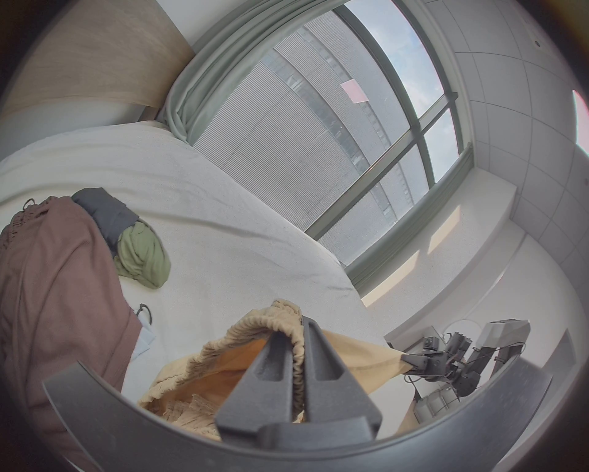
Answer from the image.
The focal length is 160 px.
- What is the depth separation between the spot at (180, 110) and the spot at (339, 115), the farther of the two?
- about 0.423 meters
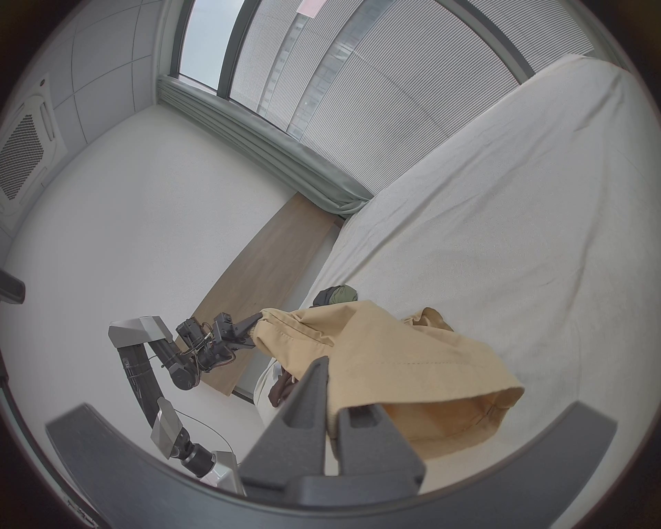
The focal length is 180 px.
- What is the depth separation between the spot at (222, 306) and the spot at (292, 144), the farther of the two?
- about 0.251 meters
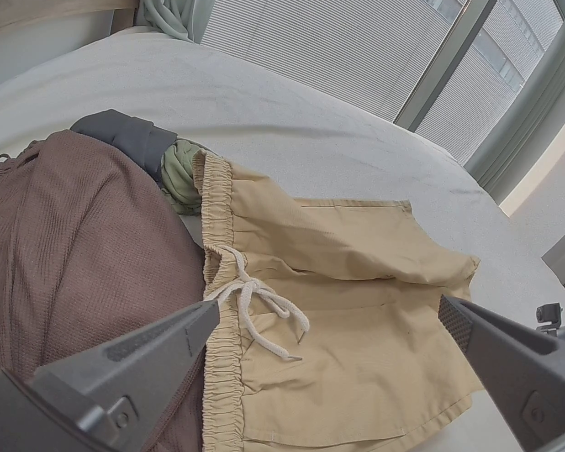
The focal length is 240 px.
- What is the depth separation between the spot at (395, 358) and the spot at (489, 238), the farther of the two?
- about 0.339 meters
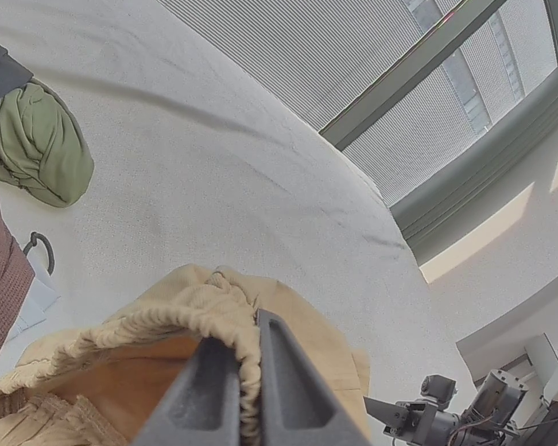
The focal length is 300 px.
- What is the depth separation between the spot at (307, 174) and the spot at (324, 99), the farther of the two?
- about 0.553 meters
